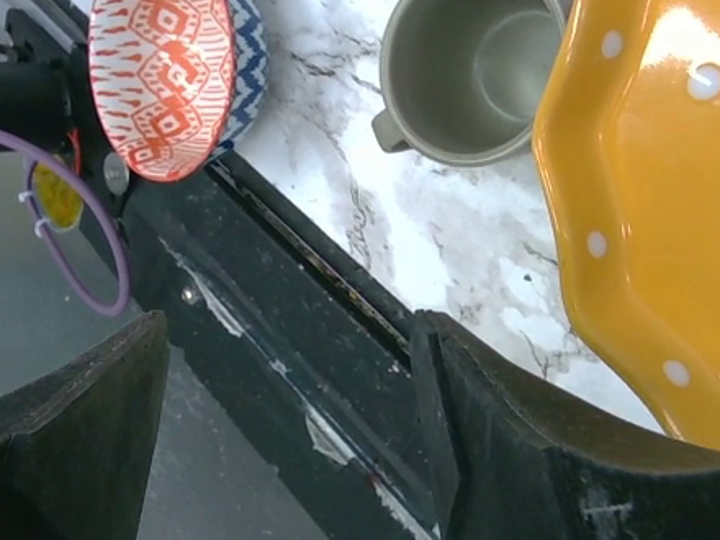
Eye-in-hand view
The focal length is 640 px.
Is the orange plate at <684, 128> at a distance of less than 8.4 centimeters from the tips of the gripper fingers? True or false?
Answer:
false
